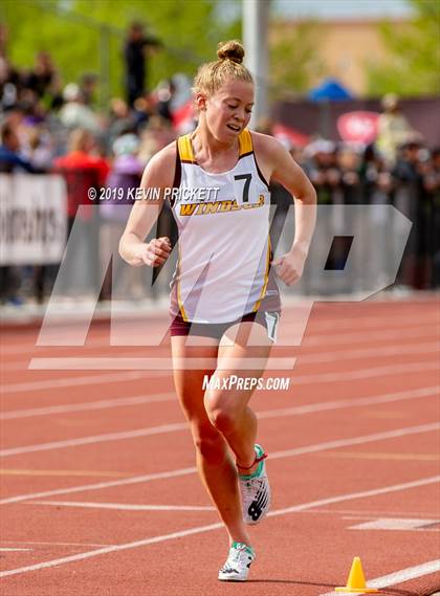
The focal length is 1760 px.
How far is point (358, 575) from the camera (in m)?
7.027
